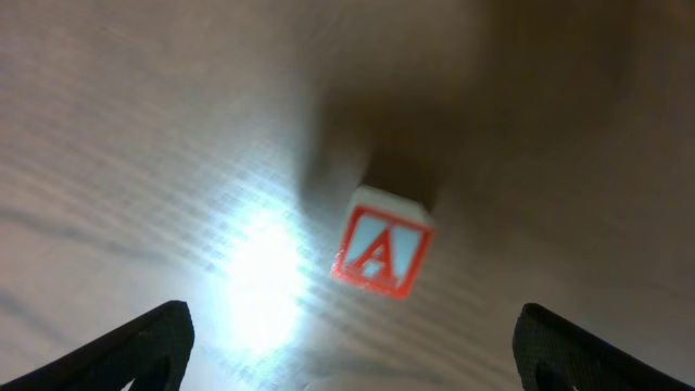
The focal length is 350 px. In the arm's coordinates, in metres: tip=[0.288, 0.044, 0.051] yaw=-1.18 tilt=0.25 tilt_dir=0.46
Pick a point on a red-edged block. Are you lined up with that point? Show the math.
Red-edged block: at (384, 243)
Where the gripper would land: (349, 271)
Gap right in the image ≈ 0.012 m
Gap up in the image ≈ 0.011 m
Image right, in the arm's axes = (cos(yaw), sin(yaw)) = (cos(-1.18), sin(-1.18)) = (0.381, -0.925)
Image up, in the arm's axes = (-sin(yaw), cos(yaw)) = (0.925, 0.381)
Move = gap right · image right + gap up · image up = 0.012 · (0.381, -0.925) + 0.011 · (0.925, 0.381) = (0.015, -0.007) m
Target = tip + move = (0.288, 0.044) + (0.015, -0.007) = (0.303, 0.037) m
Distance to move = √(0.015² + (-0.007)²) = 0.017 m
Lined up (within 0.02 m)? 0.017 < 0.02, so yes
